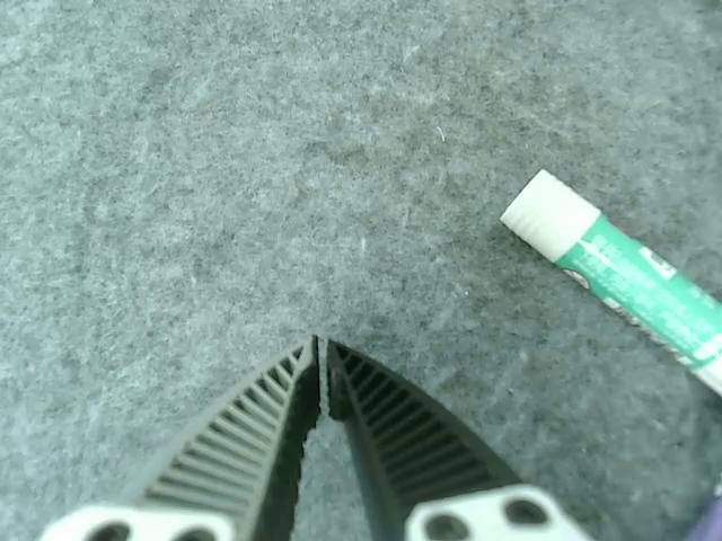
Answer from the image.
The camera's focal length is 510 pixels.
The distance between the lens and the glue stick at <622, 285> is 14.0 centimetres.
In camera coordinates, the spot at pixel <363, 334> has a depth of 15.4 centimetres.
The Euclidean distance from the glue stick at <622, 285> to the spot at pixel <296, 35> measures 13.6 centimetres.
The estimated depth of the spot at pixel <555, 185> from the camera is 14.9 centimetres.
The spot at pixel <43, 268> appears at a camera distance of 16.0 centimetres.
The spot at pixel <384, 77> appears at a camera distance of 17.8 centimetres.
